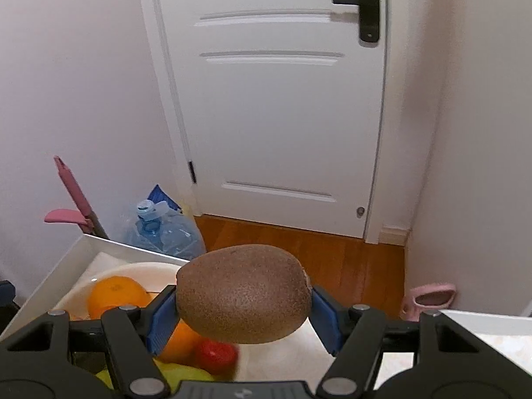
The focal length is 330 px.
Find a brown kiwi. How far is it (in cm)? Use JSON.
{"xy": [238, 293], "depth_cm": 11.6}
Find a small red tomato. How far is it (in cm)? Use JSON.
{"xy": [216, 357], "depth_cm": 22.7}
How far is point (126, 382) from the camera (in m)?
0.058
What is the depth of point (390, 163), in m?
1.078
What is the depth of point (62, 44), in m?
0.709
